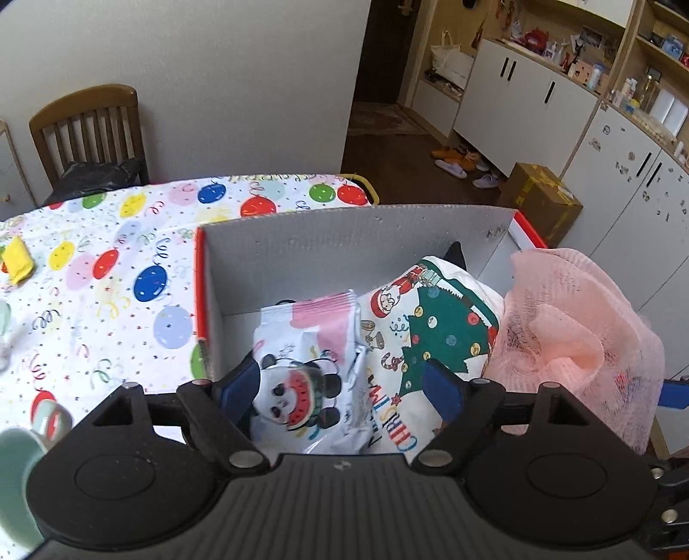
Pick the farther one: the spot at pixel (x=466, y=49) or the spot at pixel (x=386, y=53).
spot at pixel (x=386, y=53)
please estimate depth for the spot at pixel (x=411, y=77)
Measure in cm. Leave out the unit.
240
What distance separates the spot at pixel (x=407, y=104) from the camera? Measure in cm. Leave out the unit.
261
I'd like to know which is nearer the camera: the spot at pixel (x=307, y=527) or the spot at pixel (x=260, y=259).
spot at pixel (x=307, y=527)
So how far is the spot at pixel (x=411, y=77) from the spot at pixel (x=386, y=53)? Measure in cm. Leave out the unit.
32
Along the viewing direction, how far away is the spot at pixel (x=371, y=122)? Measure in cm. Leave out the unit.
237
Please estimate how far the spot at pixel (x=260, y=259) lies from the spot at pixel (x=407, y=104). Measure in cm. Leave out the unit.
299
